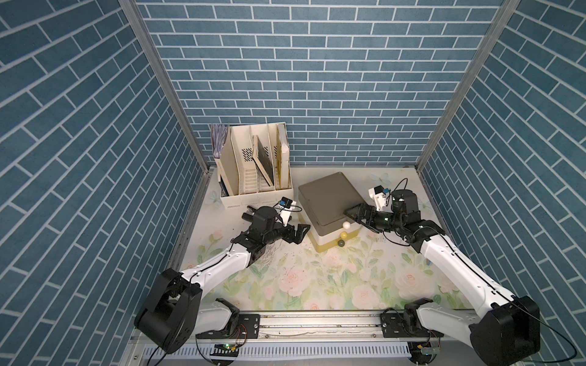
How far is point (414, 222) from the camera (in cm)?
62.4
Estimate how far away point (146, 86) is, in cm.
80.8
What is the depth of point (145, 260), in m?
0.80
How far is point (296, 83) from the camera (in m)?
0.92
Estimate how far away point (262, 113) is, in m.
1.02
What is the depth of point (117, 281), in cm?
68.2
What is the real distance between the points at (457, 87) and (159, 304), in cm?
121.8
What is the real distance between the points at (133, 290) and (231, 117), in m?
0.76
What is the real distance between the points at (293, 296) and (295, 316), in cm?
6.3
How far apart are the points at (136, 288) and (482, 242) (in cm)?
123.6
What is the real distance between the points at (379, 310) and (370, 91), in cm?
85.0
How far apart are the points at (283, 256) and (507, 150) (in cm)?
86.4
